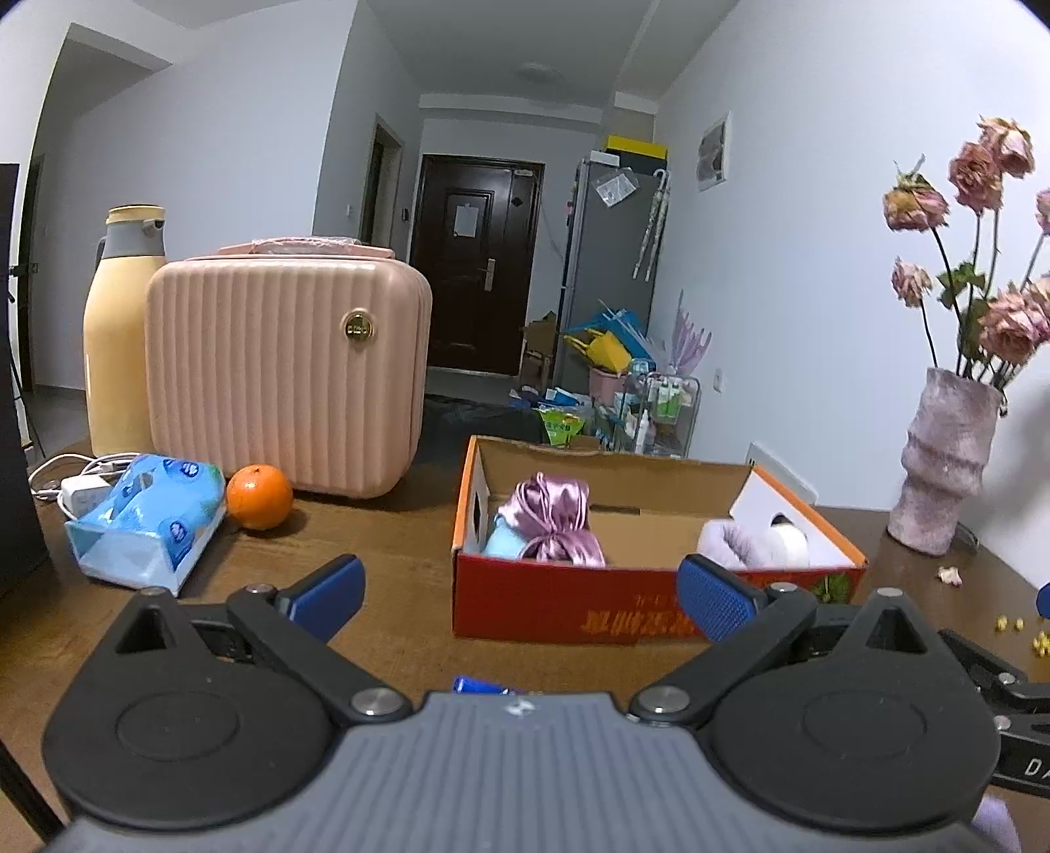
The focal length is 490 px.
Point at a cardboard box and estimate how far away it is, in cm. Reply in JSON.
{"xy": [650, 508], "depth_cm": 54.0}
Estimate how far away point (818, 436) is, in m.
1.14
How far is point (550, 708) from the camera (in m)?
0.06
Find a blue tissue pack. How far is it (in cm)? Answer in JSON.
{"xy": [151, 528], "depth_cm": 27.1}
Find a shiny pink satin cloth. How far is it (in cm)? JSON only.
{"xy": [545, 508], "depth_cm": 36.5}
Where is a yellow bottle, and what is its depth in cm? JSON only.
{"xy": [132, 244], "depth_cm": 40.5}
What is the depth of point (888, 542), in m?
0.51
